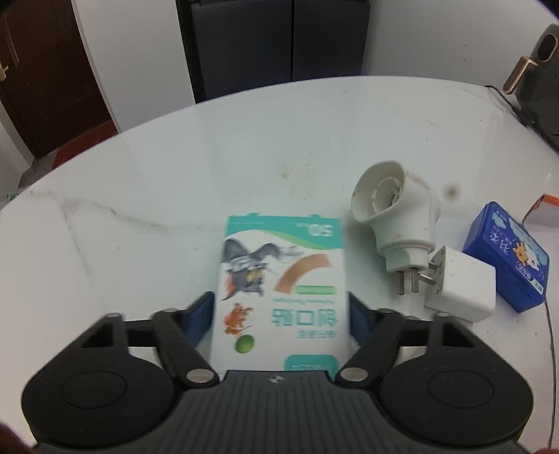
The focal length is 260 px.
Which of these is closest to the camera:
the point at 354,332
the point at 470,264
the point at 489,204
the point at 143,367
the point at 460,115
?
the point at 143,367

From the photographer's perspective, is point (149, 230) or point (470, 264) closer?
point (470, 264)

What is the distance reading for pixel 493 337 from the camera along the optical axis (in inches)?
5.69

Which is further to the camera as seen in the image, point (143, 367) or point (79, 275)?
point (79, 275)

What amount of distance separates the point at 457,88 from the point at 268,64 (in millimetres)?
832

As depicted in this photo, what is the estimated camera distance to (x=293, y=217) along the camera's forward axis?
0.153 meters

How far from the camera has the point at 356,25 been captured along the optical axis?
2.884 ft

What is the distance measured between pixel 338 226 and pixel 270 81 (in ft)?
3.691

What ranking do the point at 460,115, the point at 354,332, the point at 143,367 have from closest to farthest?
the point at 143,367
the point at 354,332
the point at 460,115

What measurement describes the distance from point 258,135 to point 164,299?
18.3 centimetres

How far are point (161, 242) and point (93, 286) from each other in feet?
0.232

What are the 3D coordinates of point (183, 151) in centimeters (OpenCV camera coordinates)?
(-9.7, -8.9, 24.5)

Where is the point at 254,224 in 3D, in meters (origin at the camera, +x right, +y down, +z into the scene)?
(-0.014, -0.008, 0.151)

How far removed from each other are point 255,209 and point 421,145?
20.8 centimetres

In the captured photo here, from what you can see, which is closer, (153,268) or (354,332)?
(354,332)

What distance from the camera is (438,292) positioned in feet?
0.480

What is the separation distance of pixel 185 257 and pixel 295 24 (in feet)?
3.655

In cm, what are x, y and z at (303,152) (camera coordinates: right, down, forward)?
(2.4, -8.3, 24.1)

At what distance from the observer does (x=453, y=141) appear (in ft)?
0.875

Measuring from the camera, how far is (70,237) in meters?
0.193

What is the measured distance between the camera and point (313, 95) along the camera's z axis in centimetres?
30.3

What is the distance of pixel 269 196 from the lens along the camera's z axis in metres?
0.212

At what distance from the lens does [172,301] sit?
166 mm
